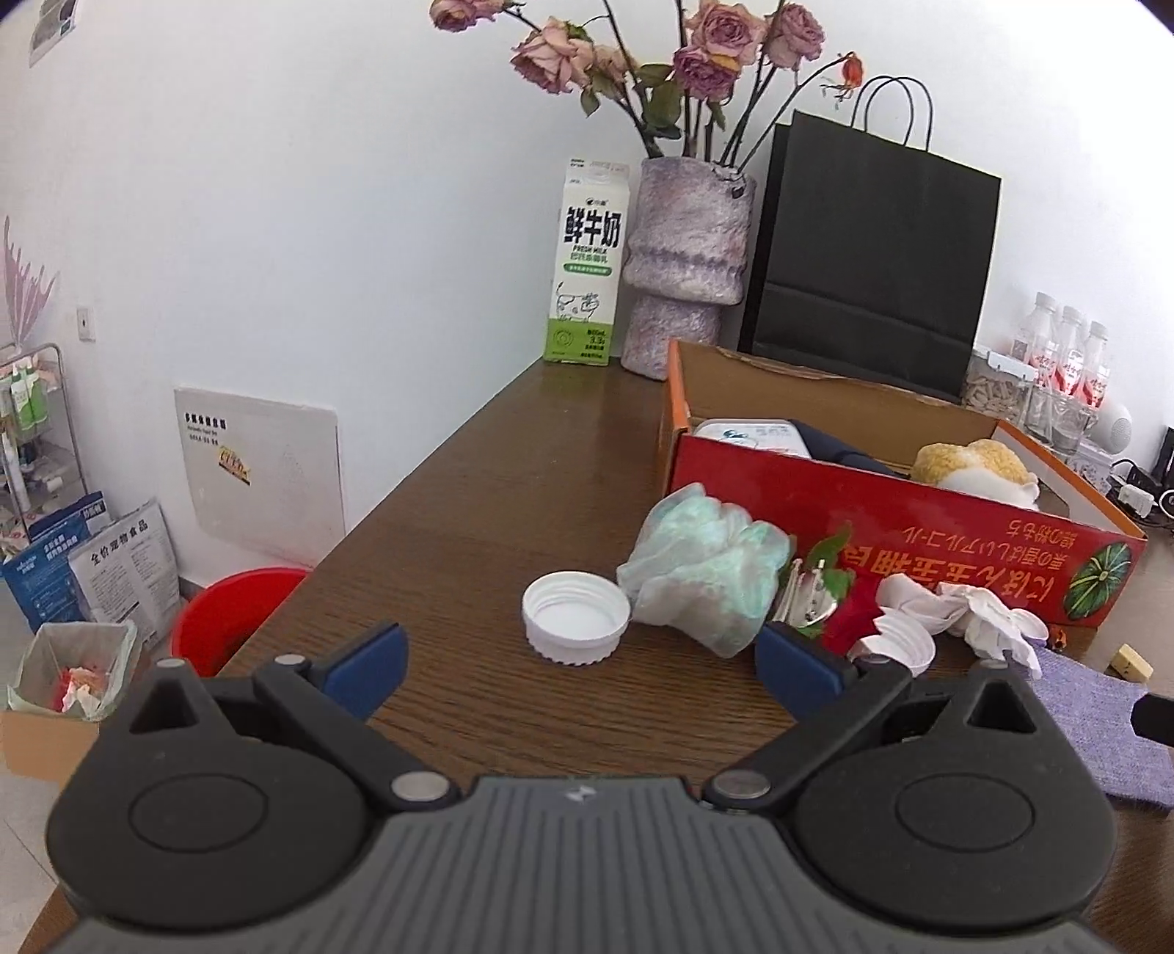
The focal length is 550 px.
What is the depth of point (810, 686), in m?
0.10
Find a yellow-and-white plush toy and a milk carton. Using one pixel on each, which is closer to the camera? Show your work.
Yellow-and-white plush toy: pixel (984, 468), depth: about 29.0 cm
Milk carton: pixel (593, 227), depth: about 53.1 cm
Comparison: 29.0 < 53.1
Answer: yellow-and-white plush toy
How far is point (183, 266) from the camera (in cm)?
73.4
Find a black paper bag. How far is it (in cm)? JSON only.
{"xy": [874, 233], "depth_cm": 46.6}
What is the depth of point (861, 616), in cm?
18.3
